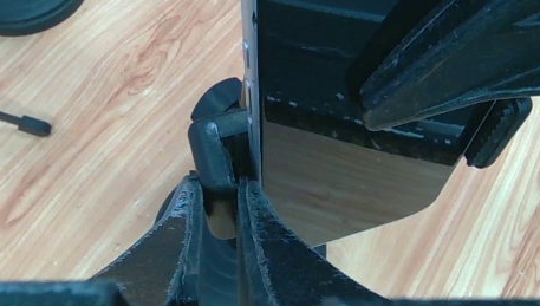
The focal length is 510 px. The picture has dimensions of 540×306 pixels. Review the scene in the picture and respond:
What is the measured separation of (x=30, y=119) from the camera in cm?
34.4

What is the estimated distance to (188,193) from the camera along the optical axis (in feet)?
0.419

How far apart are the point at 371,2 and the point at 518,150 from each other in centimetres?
33.6

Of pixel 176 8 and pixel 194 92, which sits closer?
pixel 194 92

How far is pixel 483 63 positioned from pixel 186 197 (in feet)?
0.238

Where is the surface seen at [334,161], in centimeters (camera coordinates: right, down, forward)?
(1.8, 0.2, 15.0)

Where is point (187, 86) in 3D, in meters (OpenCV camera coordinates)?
(-0.064, -0.051, 0.386)

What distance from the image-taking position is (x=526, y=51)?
0.355 ft

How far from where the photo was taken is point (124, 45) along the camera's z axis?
397 millimetres

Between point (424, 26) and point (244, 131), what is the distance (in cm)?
5.3

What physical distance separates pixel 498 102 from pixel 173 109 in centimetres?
26.9

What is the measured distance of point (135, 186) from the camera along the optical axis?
35.1 cm

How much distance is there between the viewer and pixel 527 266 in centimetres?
35.4

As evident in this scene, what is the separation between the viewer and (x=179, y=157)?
14.26 inches

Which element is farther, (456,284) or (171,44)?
(171,44)

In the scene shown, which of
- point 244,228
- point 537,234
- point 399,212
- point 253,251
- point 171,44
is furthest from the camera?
point 171,44

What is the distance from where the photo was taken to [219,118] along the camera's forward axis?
0.448 ft

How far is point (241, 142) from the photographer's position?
13.5 centimetres

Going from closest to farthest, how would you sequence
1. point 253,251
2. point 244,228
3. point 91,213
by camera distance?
point 253,251
point 244,228
point 91,213

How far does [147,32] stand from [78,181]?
0.442ft

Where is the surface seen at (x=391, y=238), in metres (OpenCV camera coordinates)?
(0.081, 0.057, 0.353)

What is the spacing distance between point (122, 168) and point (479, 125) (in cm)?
26.1
